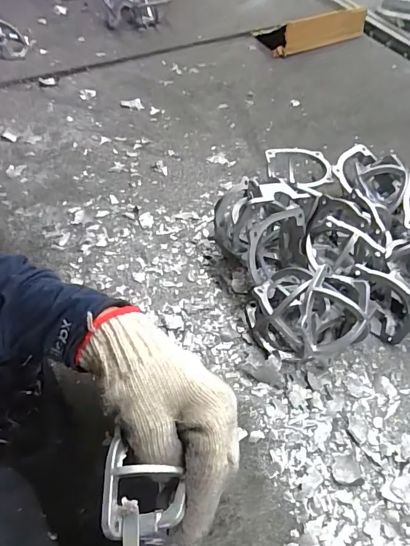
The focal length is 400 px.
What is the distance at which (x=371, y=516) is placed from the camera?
0.962ft

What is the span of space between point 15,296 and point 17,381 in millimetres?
773

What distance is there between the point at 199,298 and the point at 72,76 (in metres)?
0.521

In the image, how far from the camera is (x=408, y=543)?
0.915 ft

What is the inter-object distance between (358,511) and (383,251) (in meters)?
0.247

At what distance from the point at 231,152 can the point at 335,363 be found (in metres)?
0.373

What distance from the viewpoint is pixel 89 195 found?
558 mm

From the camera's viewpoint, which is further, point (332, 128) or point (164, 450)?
point (332, 128)

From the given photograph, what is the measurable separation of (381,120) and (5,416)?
3.181 ft

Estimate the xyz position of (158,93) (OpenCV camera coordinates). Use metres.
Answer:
(-0.073, -0.295, 0.738)

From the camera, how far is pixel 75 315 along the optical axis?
0.304 meters

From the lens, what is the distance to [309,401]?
1.172 feet

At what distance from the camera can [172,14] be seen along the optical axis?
35.86 inches

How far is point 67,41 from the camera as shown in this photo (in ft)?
2.778

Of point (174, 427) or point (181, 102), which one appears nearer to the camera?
point (174, 427)

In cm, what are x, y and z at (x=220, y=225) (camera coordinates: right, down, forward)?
(1.9, -4.7, 43.6)

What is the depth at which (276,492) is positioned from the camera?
0.309 metres

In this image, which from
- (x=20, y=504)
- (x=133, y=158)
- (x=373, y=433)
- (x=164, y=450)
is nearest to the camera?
(x=164, y=450)

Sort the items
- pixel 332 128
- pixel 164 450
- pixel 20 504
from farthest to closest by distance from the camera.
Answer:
pixel 332 128 > pixel 20 504 > pixel 164 450

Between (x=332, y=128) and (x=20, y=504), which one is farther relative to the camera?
(x=332, y=128)

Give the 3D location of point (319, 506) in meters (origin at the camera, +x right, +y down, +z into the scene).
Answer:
(0.093, 0.191, 0.299)

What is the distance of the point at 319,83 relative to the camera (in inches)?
30.02

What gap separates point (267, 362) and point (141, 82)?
1.908ft
